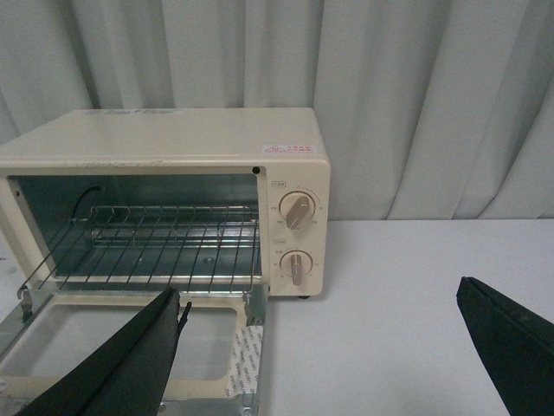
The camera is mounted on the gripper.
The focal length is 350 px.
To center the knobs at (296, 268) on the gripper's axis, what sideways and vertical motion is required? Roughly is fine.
right by 12 millimetres, down by 176 millimetres
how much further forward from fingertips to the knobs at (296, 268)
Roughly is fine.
225 millimetres
